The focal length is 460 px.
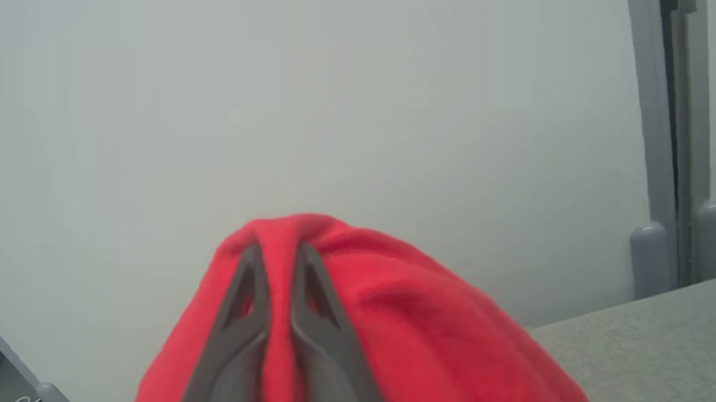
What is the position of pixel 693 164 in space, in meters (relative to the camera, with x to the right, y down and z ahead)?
(0.381, -0.040, 0.579)

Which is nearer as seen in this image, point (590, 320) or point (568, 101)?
point (590, 320)

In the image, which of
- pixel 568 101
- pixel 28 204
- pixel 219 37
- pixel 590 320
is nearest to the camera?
pixel 590 320

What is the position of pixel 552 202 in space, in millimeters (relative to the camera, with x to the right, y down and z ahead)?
(227, 3, 584)

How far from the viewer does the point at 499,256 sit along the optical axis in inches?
24.30

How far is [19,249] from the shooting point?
609 millimetres

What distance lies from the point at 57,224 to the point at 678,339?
0.683m

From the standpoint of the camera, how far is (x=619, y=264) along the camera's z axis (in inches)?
24.58

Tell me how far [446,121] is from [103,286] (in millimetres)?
535

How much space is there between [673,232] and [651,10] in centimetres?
27.3

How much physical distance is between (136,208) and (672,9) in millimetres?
641

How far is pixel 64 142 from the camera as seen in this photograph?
0.542m

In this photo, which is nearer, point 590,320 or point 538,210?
point 590,320

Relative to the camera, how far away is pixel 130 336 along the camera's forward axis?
0.687 m

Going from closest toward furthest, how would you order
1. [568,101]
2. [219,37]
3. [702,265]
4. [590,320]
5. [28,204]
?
[590,320] < [219,37] < [568,101] < [28,204] < [702,265]

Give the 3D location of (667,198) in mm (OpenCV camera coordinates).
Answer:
(362, -2, 593)

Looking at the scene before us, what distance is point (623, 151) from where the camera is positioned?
1.832 ft

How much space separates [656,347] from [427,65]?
332 mm

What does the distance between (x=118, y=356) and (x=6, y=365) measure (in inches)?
42.16

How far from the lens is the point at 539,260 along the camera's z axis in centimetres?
62.0

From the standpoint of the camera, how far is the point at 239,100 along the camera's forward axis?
525 mm

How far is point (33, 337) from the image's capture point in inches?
27.08

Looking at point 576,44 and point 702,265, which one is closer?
point 576,44
